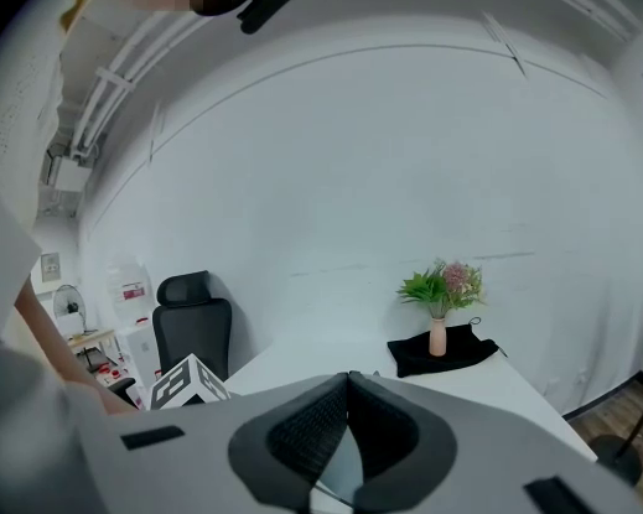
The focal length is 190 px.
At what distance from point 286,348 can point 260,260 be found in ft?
1.283

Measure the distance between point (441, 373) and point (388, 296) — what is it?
32.3cm

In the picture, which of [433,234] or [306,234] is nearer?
[433,234]

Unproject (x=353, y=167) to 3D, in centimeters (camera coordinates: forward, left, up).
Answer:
(68.4, -11.5, 34.3)

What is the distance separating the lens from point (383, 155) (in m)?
0.649

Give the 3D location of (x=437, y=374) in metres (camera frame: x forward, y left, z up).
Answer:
(0.390, -0.314, -0.322)

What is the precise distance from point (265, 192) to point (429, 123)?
0.724 m

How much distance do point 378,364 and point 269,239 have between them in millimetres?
639

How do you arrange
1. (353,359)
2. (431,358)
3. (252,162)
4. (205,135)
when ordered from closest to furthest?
(431,358), (353,359), (252,162), (205,135)

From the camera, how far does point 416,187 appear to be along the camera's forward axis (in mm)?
613

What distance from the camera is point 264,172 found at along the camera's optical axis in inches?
31.72

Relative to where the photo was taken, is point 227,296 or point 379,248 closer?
point 379,248

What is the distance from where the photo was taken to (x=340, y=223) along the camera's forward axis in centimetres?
70.3

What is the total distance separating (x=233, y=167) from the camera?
0.863m

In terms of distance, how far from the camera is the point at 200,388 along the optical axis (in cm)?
12.2

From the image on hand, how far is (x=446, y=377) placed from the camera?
36.8 centimetres

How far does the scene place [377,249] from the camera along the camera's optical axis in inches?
26.01

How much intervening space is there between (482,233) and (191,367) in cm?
83.0

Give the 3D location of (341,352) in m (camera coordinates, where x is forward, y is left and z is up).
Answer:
(0.636, -0.067, -0.353)

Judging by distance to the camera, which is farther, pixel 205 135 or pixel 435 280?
pixel 205 135

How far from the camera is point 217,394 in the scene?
5.49 inches

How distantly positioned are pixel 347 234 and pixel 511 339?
804 mm

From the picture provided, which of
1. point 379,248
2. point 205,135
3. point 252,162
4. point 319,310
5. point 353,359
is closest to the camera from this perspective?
point 353,359
